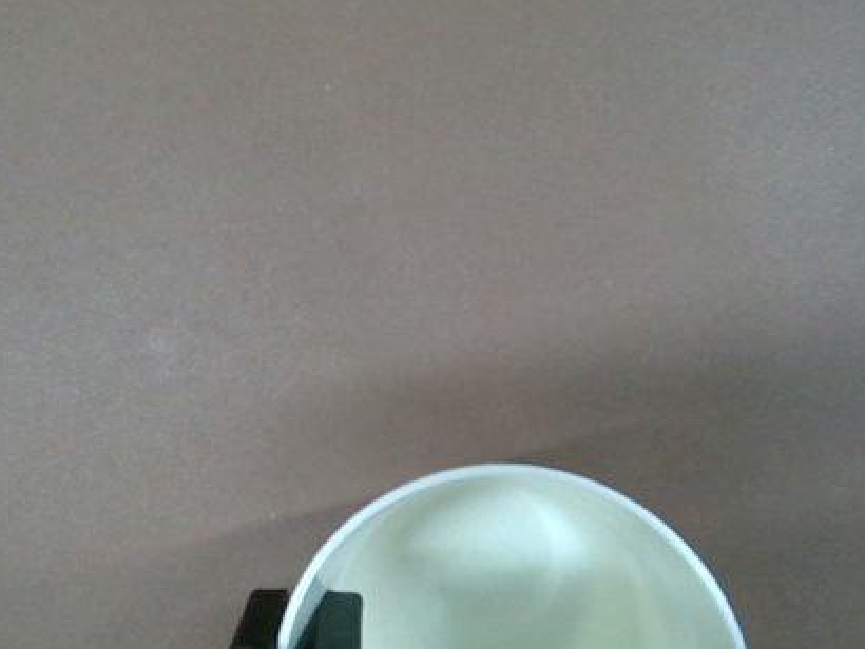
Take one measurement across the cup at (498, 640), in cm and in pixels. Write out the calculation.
Actual size ≈ 8.7 cm
Edges: (280, 635), (744, 646)
Size in pixels = √((744 - 280)² + (646 - 635)²) = 464 px
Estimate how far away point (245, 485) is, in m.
0.218
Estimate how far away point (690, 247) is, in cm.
21.4
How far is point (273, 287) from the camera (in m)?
0.219
